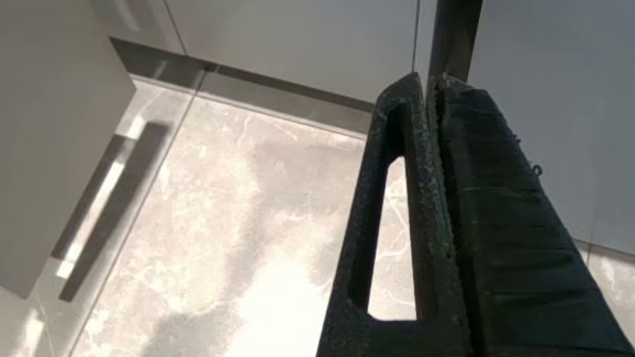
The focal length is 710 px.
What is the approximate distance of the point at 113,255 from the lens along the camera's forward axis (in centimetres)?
92.2

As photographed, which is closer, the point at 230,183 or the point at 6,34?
the point at 6,34

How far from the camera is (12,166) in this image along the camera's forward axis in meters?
0.726

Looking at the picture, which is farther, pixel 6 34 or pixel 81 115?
pixel 81 115

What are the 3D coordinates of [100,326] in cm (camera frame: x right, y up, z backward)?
(-25.8, -17.5, -89.0)

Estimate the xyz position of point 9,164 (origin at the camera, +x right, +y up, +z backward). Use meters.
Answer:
(-0.300, 0.016, -0.723)

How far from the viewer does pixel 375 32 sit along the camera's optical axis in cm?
75.3

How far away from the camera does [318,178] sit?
3.091 feet

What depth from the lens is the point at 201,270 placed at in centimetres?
90.7

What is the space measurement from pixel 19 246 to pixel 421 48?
472 mm

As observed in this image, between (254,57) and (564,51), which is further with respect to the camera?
(254,57)

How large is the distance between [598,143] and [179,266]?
1.715 feet

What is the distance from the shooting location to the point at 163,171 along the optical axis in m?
0.957

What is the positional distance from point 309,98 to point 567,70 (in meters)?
0.456

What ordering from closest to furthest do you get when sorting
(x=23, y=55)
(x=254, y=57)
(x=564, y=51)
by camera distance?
1. (x=564, y=51)
2. (x=23, y=55)
3. (x=254, y=57)

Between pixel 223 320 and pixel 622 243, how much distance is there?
49.4 centimetres

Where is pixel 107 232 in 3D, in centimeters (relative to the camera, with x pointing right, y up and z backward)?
(-26.5, -6.6, -93.3)

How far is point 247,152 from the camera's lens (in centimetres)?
96.0

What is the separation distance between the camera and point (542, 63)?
1.930 feet

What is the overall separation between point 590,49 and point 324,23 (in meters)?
0.309

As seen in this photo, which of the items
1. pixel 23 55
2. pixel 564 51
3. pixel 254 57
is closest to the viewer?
pixel 564 51

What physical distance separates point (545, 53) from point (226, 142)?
0.502 metres

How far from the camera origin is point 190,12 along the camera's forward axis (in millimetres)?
829
